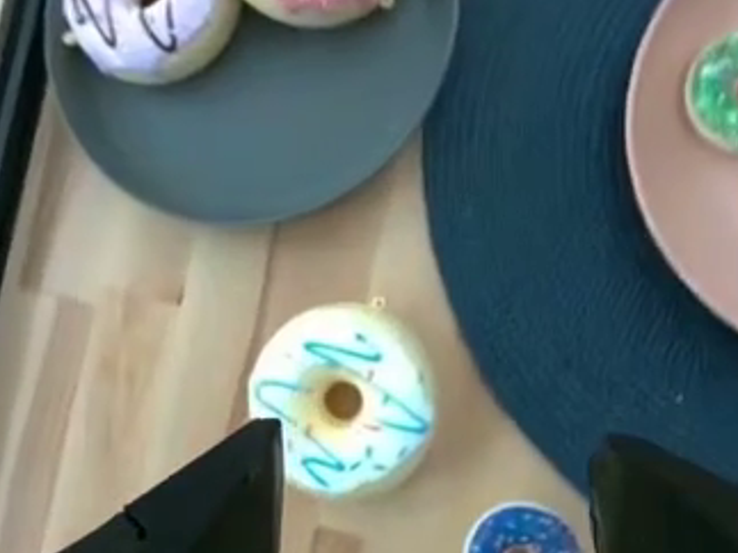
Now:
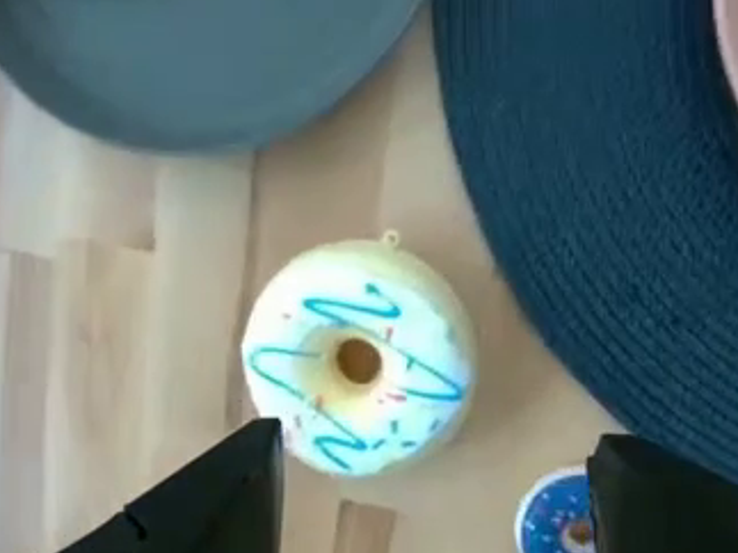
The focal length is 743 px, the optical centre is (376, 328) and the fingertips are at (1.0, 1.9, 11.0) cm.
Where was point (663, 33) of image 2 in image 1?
[591, 168]
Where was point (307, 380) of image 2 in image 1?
[300, 410]
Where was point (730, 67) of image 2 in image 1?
[636, 192]
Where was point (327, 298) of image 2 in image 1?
[323, 342]
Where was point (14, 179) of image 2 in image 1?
[73, 236]
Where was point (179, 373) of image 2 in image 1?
[187, 410]
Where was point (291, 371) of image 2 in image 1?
[288, 402]
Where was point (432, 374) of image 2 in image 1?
[403, 410]
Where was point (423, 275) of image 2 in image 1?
[402, 331]
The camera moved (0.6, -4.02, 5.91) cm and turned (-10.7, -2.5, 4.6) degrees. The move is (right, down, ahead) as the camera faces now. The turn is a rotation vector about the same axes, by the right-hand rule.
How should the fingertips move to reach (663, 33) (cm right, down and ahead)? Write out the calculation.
Match in image 1: (591, 168)
Lens distortion: small
With the camera's turn undone = (591, 168) rotated by (10.7, 2.5, -4.6) degrees = (621, -8)
Parallax in x = 621 - 663 = -42 px
Pixels from centre = 621 - 376 = 245 px
Depth = (focal length * move right - pixels from centre * move ahead) / parallax = (743 * 0.6 - 245 * 5.91) / (-42) = (445.8 - 1447.95) / (-42) = -1002.15 / (-42) = 23.9 cm
Right of the camera ~ 9.3 cm
Down from the camera ~ -9.6 cm
Offset = (right, down, depth) - fingertips = (9.3, -9.6, 23.9) - (1.0, 1.9, 11.0) = (8.3, -11.5, 12.9) cm
Between the fingers? no
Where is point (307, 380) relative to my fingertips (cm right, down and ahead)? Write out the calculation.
Match in image 1: (300, 410)
Lens distortion: small
With the camera's turn undone = (300, 410) rotated by (10.7, 2.5, -4.6) degrees = (334, 275)
Parallax in y = 275 - 380 = -105 px
Pixels from centre = 275 - 328 = -53 px
Depth = (focal length * move down - pixels from centre * move ahead) / parallax = (743 * (-4.02) - (-53) * 5.91) / (-105) = (-2986.86 - (-313.23)) / (-105) = -2673.63 / (-105) = 25.5 cm
Right of the camera = (x - centre x) * depth / focal length = (307 - 376) * 25.5 / 743 = -2.4 cm
Down from the camera = (y - centre y) * depth / focal length = (380 - 328) * 25.5 / 743 = 1.8 cm
Offset = (right, down, depth) - fingertips = (-2.4, 1.8, 25.5) - (1.0, 1.9, 11.0) = (-3.4, -0.1, 14.5) cm
Between the fingers? no
